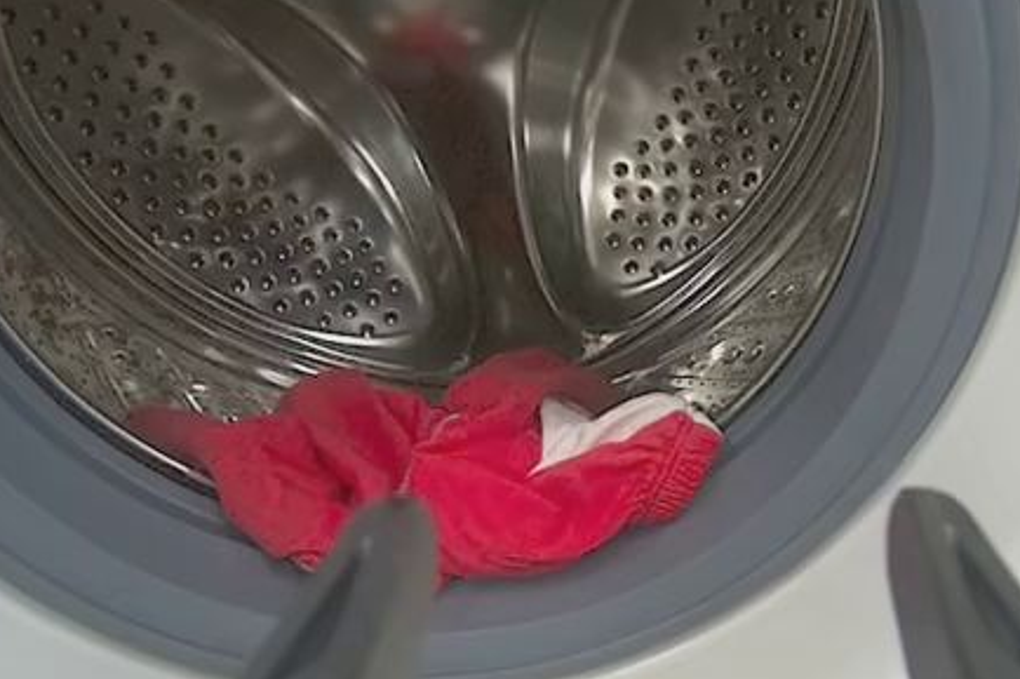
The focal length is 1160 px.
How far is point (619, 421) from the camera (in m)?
0.40
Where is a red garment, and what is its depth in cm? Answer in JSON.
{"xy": [358, 445], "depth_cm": 42.1}
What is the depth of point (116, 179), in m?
0.63
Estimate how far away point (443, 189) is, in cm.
65.5
